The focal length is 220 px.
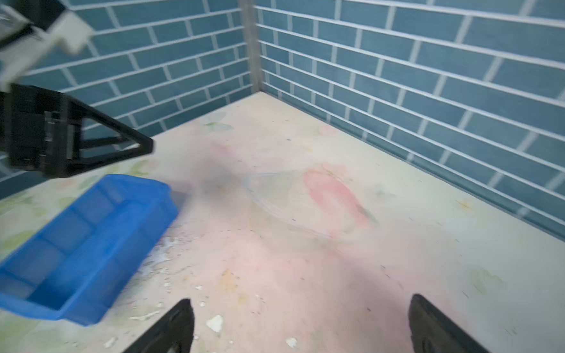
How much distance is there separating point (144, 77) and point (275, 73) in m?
0.369

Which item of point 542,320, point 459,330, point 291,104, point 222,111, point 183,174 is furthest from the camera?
point 291,104

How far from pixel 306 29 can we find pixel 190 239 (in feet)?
1.749

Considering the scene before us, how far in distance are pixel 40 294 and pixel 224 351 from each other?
11.27 inches

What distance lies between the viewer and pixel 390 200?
40.9 cm

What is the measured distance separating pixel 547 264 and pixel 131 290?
632 mm

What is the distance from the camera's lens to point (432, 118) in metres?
0.425

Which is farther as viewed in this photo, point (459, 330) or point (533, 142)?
point (533, 142)

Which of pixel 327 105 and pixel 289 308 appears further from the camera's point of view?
pixel 327 105

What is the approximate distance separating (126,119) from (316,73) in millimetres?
513

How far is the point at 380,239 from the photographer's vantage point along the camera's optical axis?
1.163 feet

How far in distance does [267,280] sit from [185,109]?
1.832 ft

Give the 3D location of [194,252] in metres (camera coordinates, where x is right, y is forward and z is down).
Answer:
(-0.141, 0.360, 0.117)

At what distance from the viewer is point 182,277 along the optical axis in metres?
0.332

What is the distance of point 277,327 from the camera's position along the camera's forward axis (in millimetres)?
277

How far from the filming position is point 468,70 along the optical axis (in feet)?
1.141

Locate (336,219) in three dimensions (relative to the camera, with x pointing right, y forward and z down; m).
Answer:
(0.099, 0.385, 0.074)

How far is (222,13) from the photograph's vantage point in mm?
624

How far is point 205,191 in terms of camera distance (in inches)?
17.90

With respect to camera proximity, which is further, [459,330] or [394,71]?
[394,71]

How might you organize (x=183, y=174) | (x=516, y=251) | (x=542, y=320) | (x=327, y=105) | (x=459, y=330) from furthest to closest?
1. (x=327, y=105)
2. (x=183, y=174)
3. (x=516, y=251)
4. (x=542, y=320)
5. (x=459, y=330)

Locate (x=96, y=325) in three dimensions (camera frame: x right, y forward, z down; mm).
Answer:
(-244, 297, 184)

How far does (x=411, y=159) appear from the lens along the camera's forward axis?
503 mm
